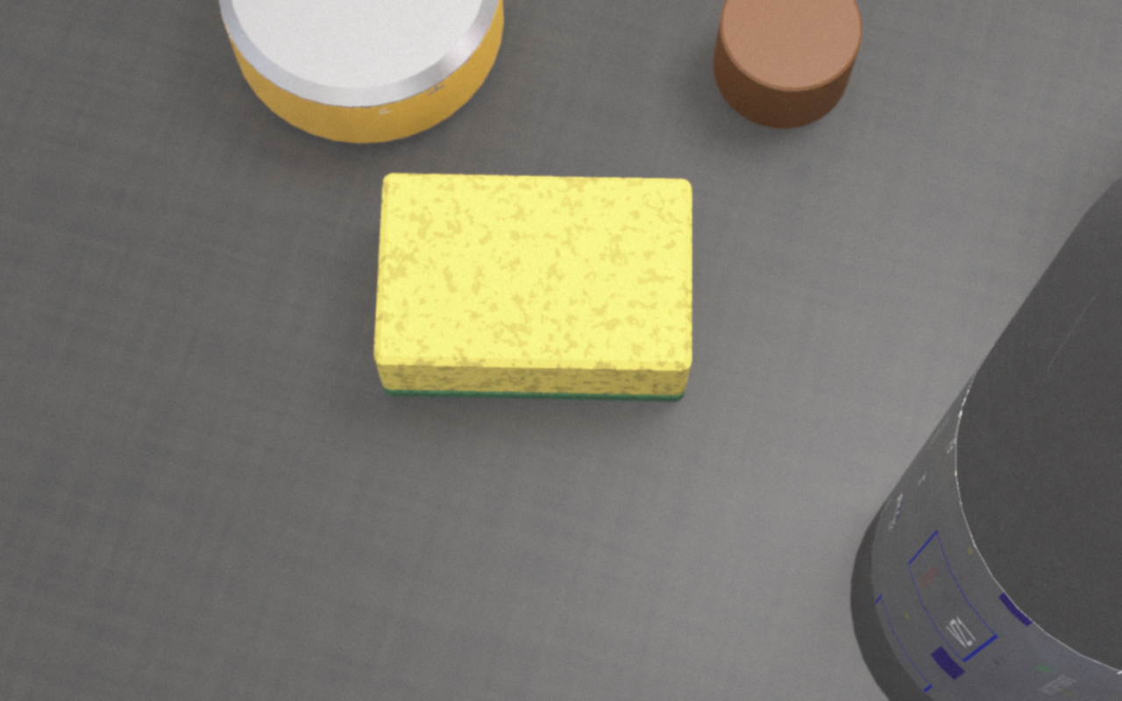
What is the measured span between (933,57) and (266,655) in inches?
10.82

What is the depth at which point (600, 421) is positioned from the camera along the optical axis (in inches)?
22.51

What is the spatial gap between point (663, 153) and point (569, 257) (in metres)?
0.065

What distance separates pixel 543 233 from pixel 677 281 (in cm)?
4.0

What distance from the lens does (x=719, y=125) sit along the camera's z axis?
0.601m

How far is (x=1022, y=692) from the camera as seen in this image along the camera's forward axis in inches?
17.62

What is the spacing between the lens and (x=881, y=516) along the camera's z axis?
1.701 ft

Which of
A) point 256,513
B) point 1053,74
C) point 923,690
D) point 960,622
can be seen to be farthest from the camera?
point 1053,74

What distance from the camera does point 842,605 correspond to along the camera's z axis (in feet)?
1.821

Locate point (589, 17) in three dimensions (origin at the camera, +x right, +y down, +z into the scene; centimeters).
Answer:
(0.9, -10.5, 61.2)

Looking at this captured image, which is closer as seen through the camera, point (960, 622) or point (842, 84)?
point (960, 622)

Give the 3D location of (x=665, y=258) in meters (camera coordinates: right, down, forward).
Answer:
(0.030, -0.026, 0.551)

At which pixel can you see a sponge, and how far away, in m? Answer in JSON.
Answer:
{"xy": [535, 287], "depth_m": 0.548}

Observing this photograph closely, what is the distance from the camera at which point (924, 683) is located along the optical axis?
50.1 centimetres

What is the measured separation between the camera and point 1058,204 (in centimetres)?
59.3

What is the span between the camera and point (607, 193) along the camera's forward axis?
55.7 cm

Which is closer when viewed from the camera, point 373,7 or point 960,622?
point 960,622

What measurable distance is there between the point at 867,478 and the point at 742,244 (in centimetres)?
8.1
